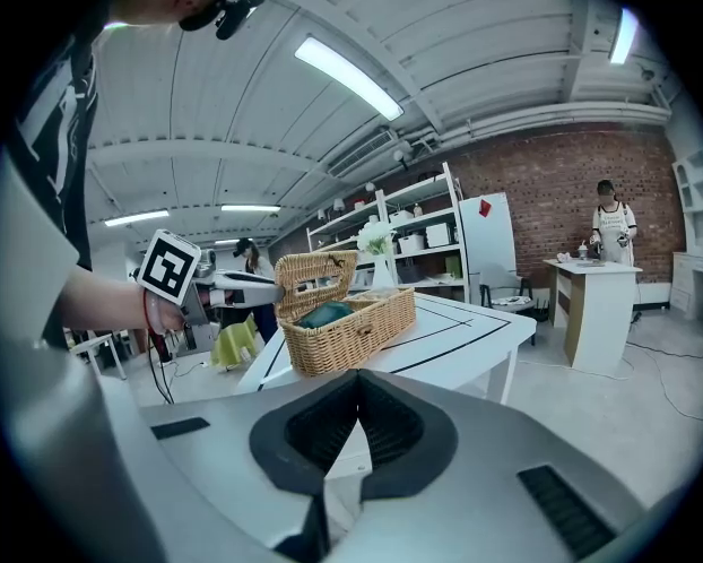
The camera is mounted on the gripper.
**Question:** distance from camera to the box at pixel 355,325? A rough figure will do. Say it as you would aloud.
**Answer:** twenty-five centimetres

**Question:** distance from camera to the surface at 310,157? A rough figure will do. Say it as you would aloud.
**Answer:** two hundred fifty-two centimetres

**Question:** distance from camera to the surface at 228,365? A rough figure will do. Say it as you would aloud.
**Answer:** one hundred sixty-five centimetres

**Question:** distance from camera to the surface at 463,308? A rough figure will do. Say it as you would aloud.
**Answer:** forty-four centimetres

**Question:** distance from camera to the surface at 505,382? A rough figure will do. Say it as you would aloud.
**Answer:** twenty-one centimetres

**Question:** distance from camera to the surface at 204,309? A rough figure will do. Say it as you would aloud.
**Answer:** eighteen centimetres

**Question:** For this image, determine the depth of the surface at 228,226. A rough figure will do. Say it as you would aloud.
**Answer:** four hundred thirty-seven centimetres

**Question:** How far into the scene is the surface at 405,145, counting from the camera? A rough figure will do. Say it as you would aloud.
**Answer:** two hundred two centimetres

